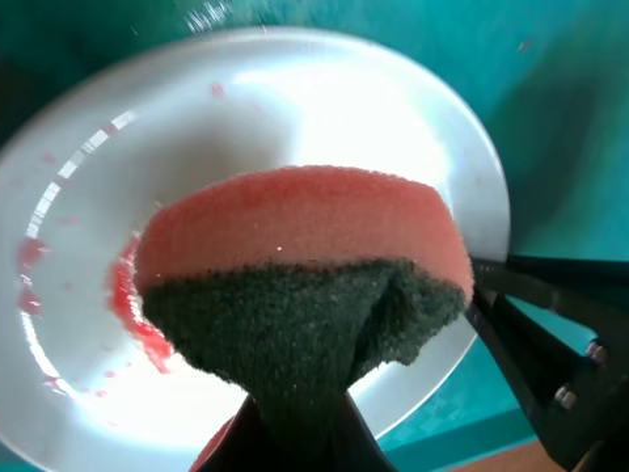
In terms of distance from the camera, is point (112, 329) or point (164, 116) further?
point (112, 329)

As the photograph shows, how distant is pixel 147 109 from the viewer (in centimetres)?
11.7

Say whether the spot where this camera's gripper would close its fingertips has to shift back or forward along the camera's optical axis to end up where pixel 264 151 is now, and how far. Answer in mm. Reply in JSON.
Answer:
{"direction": "forward", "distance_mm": 40}

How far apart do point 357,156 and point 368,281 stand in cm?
8.7

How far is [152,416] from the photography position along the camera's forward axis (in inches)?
6.90

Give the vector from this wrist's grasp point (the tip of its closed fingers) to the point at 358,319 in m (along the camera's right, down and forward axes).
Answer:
(0.012, -0.021, -0.029)

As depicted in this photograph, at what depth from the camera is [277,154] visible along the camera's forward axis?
0.447ft

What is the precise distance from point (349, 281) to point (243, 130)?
8.1 cm

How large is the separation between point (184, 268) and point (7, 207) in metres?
0.087

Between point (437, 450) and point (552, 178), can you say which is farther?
point (437, 450)

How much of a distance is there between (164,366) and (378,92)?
0.128m

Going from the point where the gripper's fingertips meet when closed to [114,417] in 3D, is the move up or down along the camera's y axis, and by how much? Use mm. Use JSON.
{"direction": "down", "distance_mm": 40}

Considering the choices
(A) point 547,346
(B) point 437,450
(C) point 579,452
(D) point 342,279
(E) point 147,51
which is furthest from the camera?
(B) point 437,450

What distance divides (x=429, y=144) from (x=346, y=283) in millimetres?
101

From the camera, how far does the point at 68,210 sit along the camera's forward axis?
0.405ft

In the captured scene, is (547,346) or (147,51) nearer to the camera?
(147,51)

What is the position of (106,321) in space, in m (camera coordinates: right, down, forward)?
(-0.073, 0.030, 0.146)

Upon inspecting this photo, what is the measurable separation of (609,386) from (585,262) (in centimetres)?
4.5

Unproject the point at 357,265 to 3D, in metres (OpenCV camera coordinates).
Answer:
(0.006, 0.004, 0.063)

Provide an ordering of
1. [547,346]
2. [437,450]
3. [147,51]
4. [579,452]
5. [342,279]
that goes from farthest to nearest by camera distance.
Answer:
[437,450]
[547,346]
[579,452]
[147,51]
[342,279]

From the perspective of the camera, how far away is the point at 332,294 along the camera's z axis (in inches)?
2.46

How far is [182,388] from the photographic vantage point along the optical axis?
173 mm

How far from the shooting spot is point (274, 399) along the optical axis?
6.6 centimetres

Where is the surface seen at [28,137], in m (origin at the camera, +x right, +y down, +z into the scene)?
(-0.077, -0.027, 0.111)

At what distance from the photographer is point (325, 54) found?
0.125 meters

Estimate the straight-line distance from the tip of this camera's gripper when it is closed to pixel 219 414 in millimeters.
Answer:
111

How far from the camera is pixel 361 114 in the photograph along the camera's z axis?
137 millimetres
